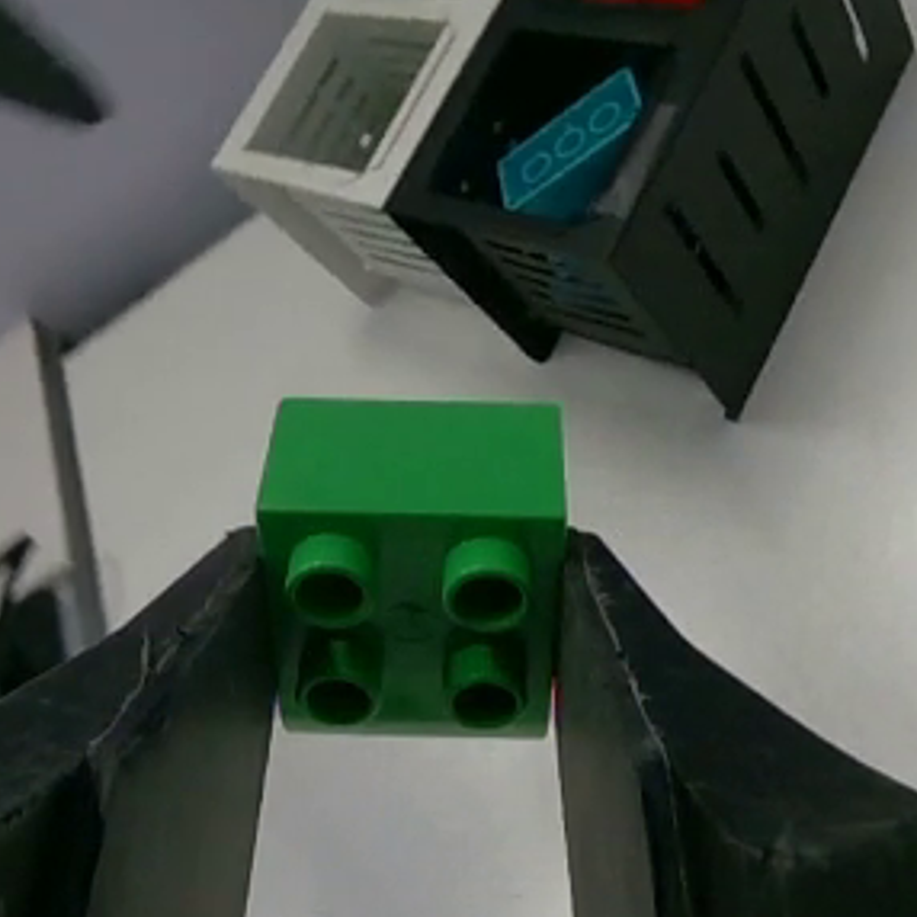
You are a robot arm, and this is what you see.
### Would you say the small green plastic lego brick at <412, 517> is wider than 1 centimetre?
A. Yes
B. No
A

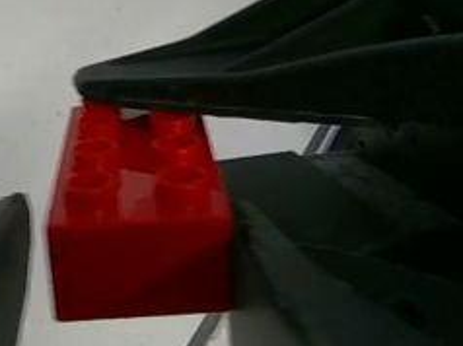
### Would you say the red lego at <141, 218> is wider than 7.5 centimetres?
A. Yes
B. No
B

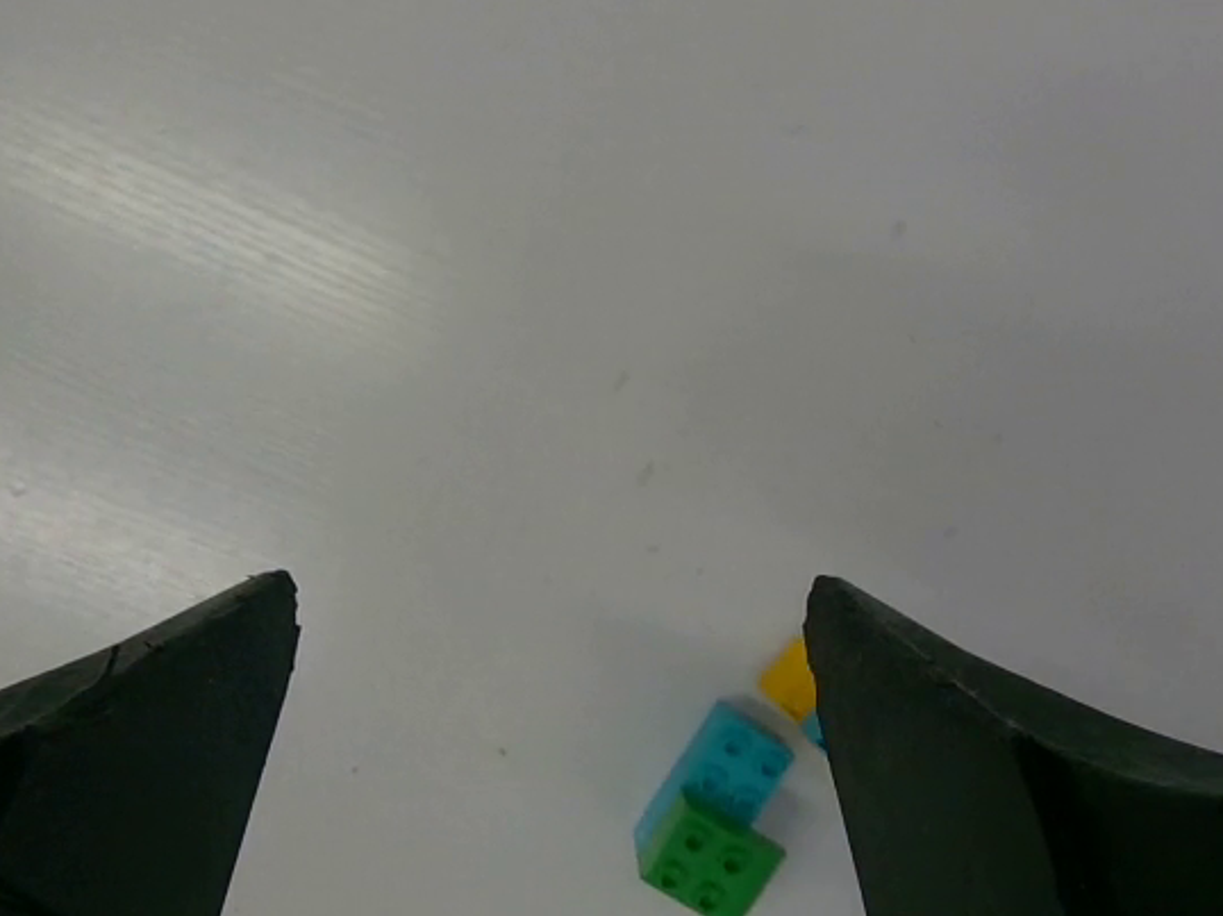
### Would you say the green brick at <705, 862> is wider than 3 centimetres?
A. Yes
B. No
A

